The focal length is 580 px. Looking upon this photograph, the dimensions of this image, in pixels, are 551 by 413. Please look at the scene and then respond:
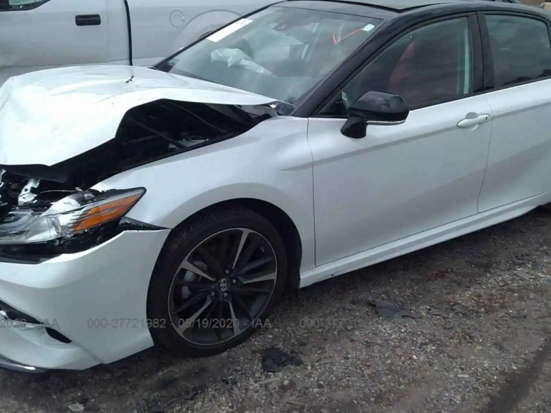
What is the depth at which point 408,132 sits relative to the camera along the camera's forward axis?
3.11 m

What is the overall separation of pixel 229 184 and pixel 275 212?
0.35 meters

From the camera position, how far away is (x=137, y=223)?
2362 millimetres

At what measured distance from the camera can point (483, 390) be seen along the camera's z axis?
8.86ft

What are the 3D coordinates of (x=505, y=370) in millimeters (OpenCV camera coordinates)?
(1114, 793, 2827)

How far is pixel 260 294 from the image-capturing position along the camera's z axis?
290 cm

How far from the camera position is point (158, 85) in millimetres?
2836

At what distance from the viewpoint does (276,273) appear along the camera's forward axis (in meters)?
2.88

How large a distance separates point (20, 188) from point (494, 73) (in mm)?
2790

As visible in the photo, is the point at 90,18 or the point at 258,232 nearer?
the point at 258,232

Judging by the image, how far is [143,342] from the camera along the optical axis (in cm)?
257

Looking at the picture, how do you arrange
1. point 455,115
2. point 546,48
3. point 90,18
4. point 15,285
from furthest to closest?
point 90,18, point 546,48, point 455,115, point 15,285

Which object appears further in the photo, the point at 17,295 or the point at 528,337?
the point at 528,337

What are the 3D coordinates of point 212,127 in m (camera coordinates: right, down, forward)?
(-0.30, -0.38, 2.77)

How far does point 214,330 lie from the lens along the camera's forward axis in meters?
2.81

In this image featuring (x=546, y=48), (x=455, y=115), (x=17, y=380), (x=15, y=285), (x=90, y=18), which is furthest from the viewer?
(x=90, y=18)

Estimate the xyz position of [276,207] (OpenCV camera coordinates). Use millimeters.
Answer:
(4, 3, 2782)

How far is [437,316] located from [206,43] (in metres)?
2.28

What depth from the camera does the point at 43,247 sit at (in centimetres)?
231

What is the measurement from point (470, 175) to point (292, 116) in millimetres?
1281

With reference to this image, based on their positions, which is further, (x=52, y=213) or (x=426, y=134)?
(x=426, y=134)

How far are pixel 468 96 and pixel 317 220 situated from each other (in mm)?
1296

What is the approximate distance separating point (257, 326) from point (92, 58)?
13.2 feet
